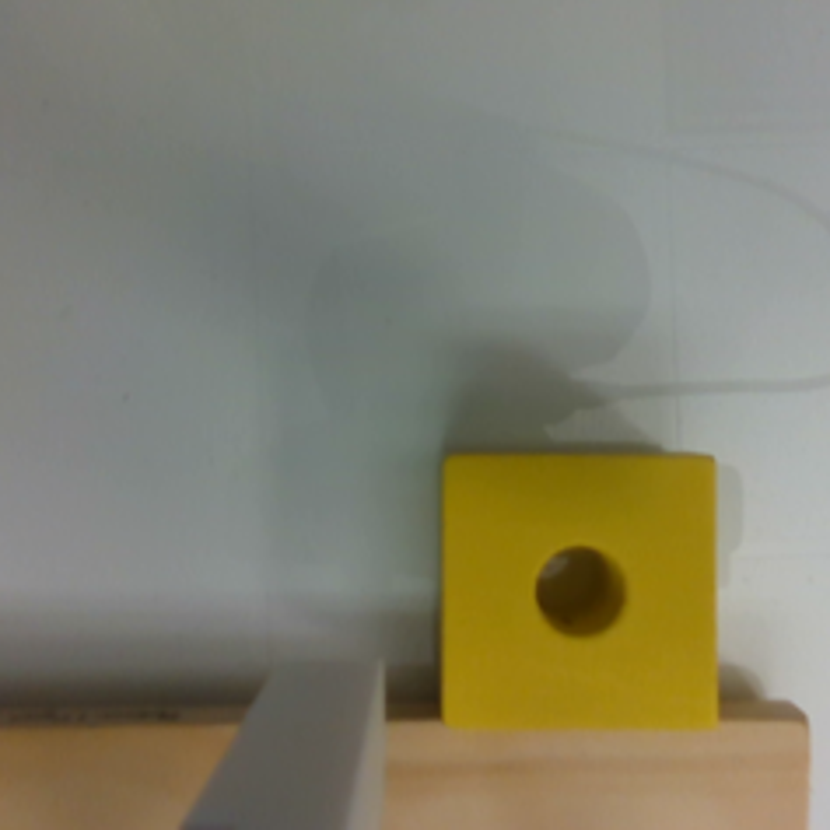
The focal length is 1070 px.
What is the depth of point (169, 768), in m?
0.205
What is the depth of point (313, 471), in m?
0.224
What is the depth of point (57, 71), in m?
0.221
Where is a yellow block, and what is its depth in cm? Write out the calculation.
Location: (579, 555)
Edges: (443, 591), (712, 591)
Size in the image = 712 − 443 = 269 px
Physical size ≈ 4.9 cm
Depth = focal length × physical size / size in the image = 1070 × 4.9 / 269 = 19.5 cm
